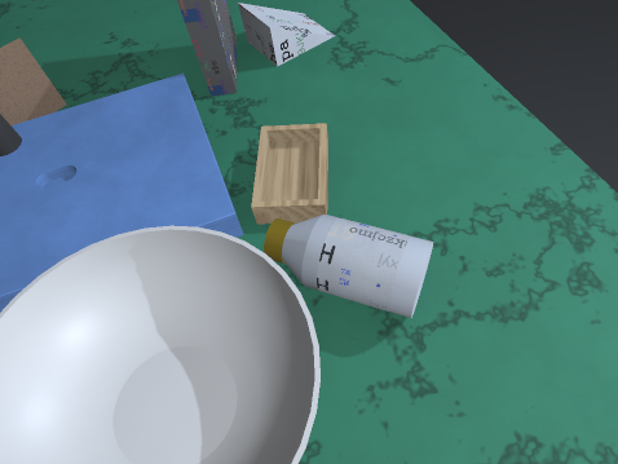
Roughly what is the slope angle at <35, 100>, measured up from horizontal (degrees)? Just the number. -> 90
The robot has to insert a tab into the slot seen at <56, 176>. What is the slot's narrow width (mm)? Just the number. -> 18
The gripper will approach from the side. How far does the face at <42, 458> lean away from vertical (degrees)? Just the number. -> 47
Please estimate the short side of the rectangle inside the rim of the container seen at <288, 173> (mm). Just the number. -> 45
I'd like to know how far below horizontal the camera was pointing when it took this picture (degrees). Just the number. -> 54
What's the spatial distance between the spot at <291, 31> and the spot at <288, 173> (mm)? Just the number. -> 167
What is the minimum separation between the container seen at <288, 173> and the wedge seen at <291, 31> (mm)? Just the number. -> 112
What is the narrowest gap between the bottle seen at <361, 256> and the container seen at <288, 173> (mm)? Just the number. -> 19
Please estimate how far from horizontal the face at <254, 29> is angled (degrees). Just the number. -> 90
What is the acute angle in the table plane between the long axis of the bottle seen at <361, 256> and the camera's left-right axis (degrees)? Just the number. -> 22
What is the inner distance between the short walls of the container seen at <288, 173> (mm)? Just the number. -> 77
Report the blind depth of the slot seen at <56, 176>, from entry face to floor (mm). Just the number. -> 10
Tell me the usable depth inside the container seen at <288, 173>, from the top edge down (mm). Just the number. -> 16
